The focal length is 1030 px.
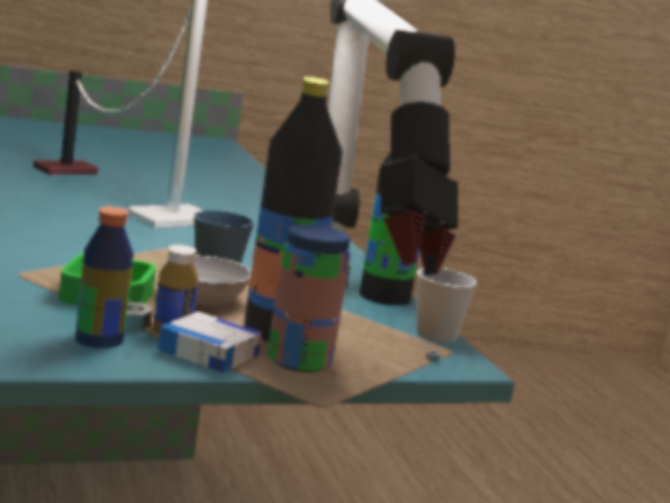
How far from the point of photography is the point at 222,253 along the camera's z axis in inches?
56.31

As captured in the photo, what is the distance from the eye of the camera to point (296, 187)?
3.885ft

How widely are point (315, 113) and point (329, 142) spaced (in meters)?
0.037

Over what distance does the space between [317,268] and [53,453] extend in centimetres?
176.9

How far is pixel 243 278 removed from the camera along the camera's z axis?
1362 millimetres

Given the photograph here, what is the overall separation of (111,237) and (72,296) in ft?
0.555

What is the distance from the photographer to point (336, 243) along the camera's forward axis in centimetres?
112.2

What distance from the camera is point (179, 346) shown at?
45.08 inches

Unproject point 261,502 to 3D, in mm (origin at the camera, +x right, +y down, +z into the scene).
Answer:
(-184, 628, 2637)

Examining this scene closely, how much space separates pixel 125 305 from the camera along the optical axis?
1150mm

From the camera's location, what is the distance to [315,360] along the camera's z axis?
3.778 feet

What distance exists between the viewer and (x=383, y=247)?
1427 mm

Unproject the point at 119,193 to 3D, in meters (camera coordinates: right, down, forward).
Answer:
(-0.381, -0.104, 1.848)

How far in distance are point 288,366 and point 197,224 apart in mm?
352

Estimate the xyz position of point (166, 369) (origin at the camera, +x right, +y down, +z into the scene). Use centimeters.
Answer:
(-17.9, 12.5, 111.4)

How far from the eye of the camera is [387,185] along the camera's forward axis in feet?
3.477

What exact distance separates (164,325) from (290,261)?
17.9cm

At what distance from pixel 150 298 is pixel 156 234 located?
317mm
